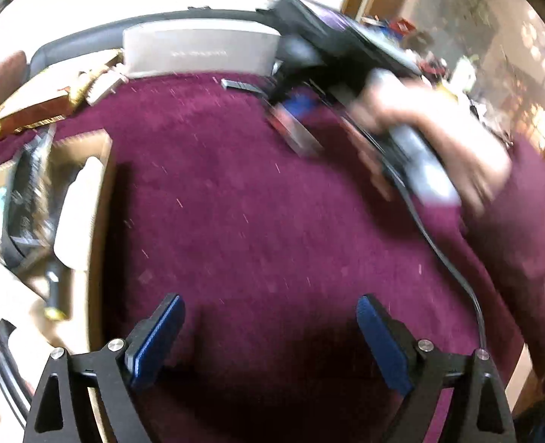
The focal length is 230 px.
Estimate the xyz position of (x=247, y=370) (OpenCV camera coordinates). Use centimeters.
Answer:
(-1.5, 8.7, 11.6)

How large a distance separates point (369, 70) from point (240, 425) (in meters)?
0.230

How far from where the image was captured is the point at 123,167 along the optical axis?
18.7cm

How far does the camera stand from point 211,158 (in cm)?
21.7

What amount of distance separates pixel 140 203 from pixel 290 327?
0.148m

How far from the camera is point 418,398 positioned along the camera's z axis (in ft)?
0.136

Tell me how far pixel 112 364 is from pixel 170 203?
14.1cm

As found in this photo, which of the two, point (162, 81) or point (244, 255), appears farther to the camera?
point (162, 81)

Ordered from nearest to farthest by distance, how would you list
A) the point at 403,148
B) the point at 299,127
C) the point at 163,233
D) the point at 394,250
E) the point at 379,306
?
the point at 379,306 → the point at 403,148 → the point at 163,233 → the point at 394,250 → the point at 299,127

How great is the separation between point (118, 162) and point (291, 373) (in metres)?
0.237

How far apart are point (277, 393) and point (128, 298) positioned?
0.111 metres

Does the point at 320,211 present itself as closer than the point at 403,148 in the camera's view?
No

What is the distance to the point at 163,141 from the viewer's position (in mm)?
219

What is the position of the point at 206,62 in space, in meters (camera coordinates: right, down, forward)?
(-0.119, -0.296, 0.342)

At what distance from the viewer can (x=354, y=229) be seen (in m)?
0.203

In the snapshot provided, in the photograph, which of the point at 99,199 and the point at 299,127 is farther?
the point at 299,127

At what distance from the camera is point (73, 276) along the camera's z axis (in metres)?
0.116

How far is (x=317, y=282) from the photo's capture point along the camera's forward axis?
0.534 ft

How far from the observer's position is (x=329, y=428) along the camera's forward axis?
0.099 m

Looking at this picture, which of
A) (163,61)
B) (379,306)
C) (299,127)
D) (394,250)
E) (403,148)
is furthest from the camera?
(163,61)

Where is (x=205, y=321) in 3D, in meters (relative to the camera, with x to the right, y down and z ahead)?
(-0.041, 0.061, 0.129)

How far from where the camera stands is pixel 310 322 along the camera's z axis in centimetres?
14.3

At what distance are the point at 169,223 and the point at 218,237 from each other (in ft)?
0.130
